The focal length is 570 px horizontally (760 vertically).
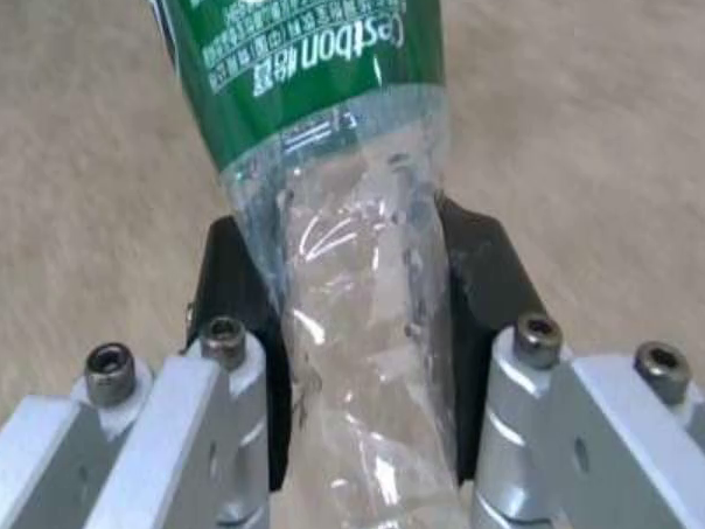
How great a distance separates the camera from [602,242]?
0.396 metres

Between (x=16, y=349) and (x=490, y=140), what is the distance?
13.72 inches

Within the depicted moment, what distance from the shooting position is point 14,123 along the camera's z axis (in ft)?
1.296

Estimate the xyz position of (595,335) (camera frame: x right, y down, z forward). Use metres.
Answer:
(0.156, 0.034, 0.388)

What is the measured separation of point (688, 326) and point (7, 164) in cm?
47.1

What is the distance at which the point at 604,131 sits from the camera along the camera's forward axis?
0.405m

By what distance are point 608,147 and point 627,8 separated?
3.08 inches

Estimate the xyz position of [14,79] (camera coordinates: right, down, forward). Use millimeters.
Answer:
(-254, -104, 399)

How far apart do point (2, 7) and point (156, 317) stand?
22.7 centimetres

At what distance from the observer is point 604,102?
1.337 ft

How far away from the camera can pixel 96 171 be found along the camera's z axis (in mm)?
386

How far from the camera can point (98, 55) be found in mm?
388

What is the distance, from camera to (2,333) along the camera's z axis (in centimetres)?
37.4

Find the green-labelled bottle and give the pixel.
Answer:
(294, 29)

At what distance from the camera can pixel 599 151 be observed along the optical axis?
0.404m
